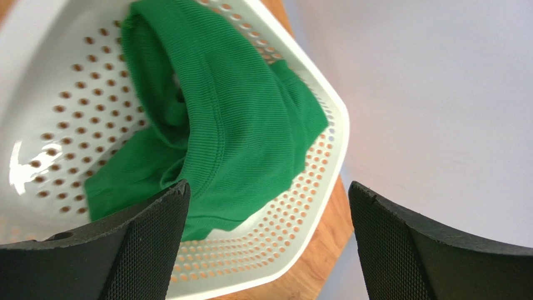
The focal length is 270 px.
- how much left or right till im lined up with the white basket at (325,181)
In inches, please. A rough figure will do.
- right 3 inches
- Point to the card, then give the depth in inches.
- not visible
